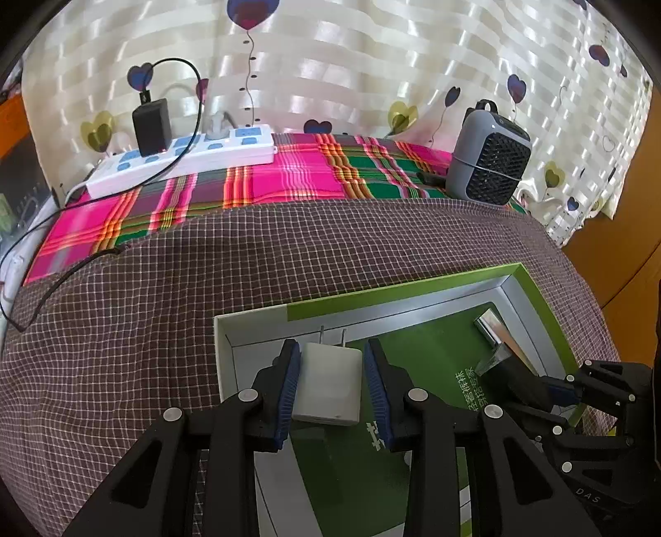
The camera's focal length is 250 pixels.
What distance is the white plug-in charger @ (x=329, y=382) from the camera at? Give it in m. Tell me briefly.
Roughly 0.117 m from the viewpoint.

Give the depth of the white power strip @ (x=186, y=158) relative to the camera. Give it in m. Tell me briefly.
Roughly 0.234 m from the viewpoint.

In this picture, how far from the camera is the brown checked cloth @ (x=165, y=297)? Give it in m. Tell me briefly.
It's about 0.150 m away.

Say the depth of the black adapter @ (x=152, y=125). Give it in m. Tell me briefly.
Around 0.198 m.

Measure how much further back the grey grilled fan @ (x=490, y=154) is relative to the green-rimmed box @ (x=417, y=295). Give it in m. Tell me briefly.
Roughly 0.071 m farther from the camera.

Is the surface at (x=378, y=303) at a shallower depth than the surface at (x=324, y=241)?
yes

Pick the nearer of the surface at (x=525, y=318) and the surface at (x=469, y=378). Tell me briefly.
The surface at (x=469, y=378), it seems.

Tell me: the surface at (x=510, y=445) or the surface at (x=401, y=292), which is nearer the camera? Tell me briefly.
It's the surface at (x=510, y=445).

